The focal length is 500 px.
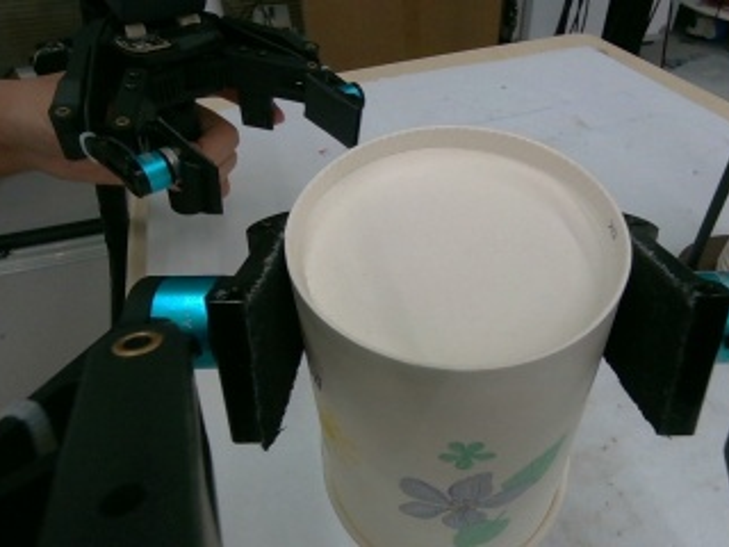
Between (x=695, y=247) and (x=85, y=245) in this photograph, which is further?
(x=85, y=245)

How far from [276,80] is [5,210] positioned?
156.6 centimetres

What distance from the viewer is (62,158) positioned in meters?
0.29

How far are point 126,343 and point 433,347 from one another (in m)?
0.04

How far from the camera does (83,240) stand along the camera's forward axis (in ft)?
4.46

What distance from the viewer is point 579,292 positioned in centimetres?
8.1

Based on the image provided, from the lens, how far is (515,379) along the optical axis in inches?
2.88

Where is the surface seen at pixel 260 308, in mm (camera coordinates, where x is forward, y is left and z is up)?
(80, 16, -6)

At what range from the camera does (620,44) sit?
1.25 meters

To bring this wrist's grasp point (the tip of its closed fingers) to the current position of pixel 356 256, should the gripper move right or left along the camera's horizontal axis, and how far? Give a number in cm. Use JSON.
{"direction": "left", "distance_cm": 2.0}

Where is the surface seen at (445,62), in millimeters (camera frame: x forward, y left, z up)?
(614, -103, 265)

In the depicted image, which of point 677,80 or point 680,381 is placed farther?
point 677,80

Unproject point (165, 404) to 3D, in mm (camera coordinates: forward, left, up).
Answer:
(60, 23, -15)

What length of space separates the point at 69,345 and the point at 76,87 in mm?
1052

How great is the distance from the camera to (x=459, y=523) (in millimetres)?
100

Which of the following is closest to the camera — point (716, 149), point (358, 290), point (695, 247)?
point (358, 290)

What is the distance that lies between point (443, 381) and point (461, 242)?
0.092 feet

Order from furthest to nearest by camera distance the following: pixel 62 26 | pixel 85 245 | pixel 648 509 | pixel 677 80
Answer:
pixel 62 26
pixel 85 245
pixel 677 80
pixel 648 509

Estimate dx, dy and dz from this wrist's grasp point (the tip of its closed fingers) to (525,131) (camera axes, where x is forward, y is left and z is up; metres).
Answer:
(0.323, -0.126, 0.135)

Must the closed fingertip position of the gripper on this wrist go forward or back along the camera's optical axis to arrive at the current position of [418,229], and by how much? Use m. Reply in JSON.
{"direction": "back", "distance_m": 0.019}

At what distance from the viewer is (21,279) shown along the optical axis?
126.7 centimetres

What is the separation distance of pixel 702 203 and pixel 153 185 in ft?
1.17

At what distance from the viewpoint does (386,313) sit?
8.2cm

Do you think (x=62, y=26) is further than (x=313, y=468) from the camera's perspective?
Yes

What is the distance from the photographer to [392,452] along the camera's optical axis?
0.294ft

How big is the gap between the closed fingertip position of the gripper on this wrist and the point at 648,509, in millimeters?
160

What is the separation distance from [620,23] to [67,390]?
1495 millimetres
